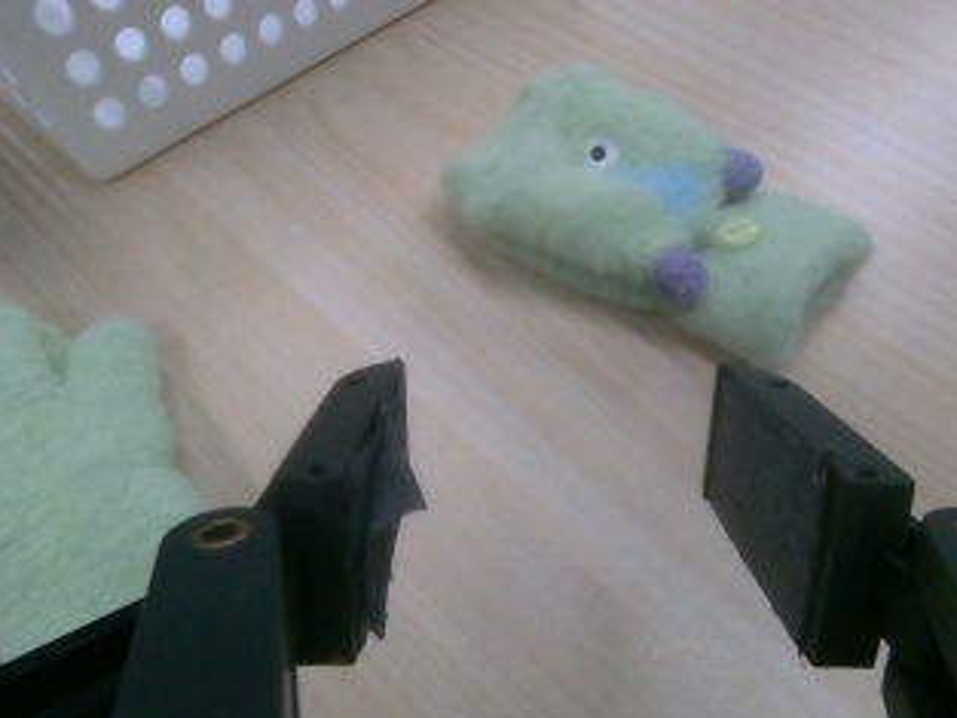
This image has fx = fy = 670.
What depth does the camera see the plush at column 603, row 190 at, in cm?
18.1 centimetres

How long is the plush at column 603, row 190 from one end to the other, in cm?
11.1 centimetres

